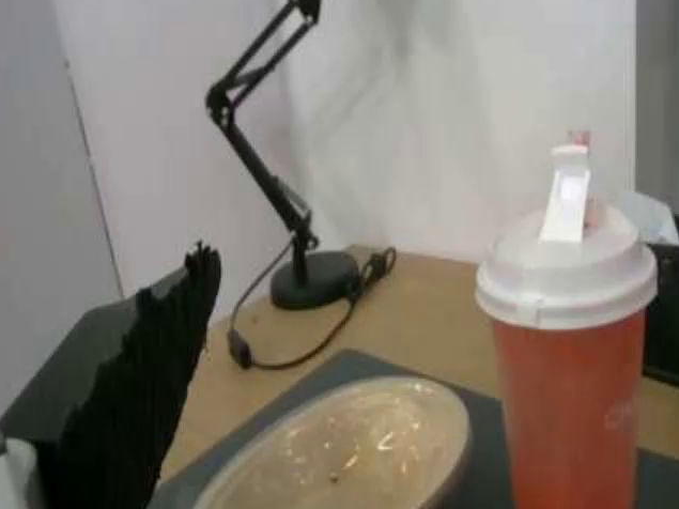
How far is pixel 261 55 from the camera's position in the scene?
0.97m

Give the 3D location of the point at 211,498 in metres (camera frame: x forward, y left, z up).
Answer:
(0.368, 0.087, -0.127)

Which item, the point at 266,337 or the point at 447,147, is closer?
the point at 266,337

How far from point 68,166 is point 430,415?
2.996ft

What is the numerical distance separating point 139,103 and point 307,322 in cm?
55.6

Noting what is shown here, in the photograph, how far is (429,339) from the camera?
0.65 m

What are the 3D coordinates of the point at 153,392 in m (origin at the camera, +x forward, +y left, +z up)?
(0.093, 0.032, -0.018)

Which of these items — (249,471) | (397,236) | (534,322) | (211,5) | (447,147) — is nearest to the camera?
(534,322)

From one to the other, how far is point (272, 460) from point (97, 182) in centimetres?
84.7

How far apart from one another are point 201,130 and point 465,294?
640 millimetres

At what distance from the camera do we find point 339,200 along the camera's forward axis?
106.5 cm

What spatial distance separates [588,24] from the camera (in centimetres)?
63.4

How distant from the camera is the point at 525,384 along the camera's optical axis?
249 mm

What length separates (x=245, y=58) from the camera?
840mm

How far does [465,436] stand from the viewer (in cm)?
36.1

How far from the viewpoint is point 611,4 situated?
609 mm

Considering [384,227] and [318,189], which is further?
[318,189]

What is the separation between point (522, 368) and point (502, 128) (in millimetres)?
562

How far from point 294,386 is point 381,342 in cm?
12.3

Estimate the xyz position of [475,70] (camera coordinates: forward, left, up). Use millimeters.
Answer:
(769, -206, 208)

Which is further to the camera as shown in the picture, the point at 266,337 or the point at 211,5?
the point at 211,5

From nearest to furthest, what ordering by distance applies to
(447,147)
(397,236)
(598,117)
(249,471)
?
(249,471) → (598,117) → (447,147) → (397,236)

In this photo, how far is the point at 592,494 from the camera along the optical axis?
0.817 feet
